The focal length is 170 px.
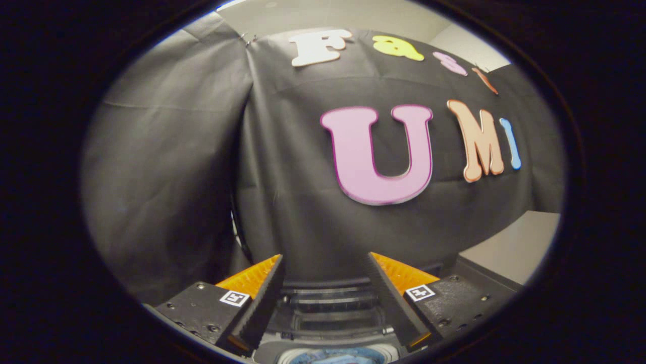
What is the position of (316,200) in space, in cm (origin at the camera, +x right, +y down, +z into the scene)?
(-3.1, 3.9, 45.6)

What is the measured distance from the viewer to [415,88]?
0.379 metres

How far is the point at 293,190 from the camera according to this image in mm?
462

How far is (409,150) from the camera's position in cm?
41.1

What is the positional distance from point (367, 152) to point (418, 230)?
301 mm

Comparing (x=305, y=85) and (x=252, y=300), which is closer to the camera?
(x=252, y=300)

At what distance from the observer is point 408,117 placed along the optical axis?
1.295 feet

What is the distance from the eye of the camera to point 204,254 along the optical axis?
0.259 m

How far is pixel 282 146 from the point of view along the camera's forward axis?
18.08 inches

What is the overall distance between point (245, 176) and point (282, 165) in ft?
0.374

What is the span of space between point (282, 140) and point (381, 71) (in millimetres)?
422

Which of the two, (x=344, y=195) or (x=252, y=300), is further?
(x=344, y=195)

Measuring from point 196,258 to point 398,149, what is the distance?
58.2cm

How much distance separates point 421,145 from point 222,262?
641 millimetres

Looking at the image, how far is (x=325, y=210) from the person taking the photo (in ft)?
1.488

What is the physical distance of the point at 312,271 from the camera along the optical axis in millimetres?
462

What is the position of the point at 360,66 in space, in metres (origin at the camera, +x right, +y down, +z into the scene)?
(0.108, -0.458, 0.392)

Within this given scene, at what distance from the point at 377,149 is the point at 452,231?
39.6 cm

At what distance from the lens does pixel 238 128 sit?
39.8 centimetres

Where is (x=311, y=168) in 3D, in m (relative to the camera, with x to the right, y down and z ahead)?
(-0.045, -0.064, 0.457)

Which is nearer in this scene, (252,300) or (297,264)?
(252,300)
